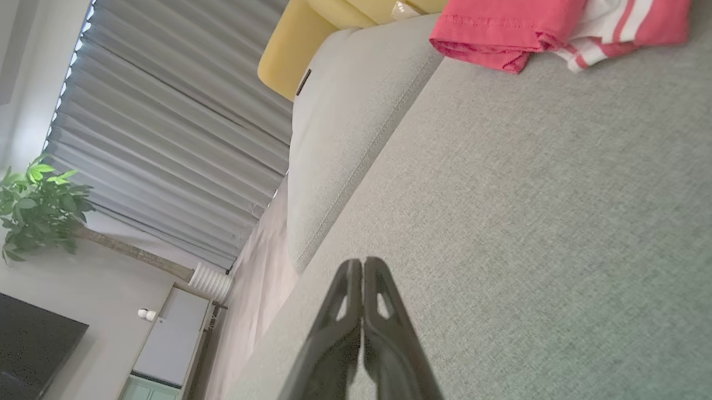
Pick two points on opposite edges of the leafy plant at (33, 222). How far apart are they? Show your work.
Physical span: about 73.9 cm
Endpoints: (17, 260), (55, 174)
Span in pixels = sqrt((55 - 17)^2 + (260 - 174)^2) = 94 px
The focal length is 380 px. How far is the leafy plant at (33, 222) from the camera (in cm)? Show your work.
Distance = focal length * physical span / span in pixels = 380 * 73.9 / 94 = 298.7 cm
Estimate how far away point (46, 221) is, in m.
3.004
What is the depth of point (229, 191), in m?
4.003
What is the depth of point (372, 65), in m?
0.788
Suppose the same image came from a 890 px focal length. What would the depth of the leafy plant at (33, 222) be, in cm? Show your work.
Distance = focal length * physical span / span in pixels = 890 * 73.9 / 94 = 699.7 cm
